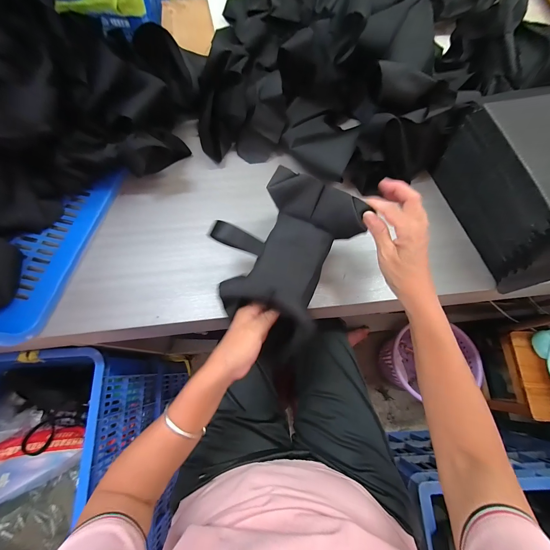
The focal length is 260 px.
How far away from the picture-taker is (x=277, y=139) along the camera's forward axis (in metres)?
0.506

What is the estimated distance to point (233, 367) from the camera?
1.062 ft

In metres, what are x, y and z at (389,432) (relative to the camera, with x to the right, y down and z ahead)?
(0.441, 0.608, 0.984)

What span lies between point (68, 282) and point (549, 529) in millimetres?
992

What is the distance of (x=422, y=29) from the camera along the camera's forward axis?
39.5 cm

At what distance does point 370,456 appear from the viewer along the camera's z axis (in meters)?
0.418

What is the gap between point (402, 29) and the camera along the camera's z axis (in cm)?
39.4

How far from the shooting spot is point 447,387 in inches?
12.24

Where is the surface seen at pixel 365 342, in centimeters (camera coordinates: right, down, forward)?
(38.0, 28.4, 107.3)

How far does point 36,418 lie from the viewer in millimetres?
668

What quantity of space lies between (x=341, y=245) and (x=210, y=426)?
0.404 m

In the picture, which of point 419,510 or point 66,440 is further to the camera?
point 66,440

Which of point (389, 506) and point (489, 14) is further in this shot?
point (489, 14)

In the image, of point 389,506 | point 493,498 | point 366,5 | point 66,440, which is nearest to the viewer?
point 493,498

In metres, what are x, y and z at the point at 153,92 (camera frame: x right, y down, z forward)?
(-0.212, -0.318, 0.445)

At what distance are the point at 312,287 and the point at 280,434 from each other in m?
0.306

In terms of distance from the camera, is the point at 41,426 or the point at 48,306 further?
the point at 41,426

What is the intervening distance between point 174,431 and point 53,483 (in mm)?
468

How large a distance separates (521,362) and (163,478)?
87.5 cm

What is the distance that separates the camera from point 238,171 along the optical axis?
21.01 inches

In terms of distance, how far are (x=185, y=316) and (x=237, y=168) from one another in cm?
32.0

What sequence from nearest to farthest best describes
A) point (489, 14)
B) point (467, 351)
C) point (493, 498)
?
point (493, 498), point (489, 14), point (467, 351)

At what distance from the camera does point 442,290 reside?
1.649 feet
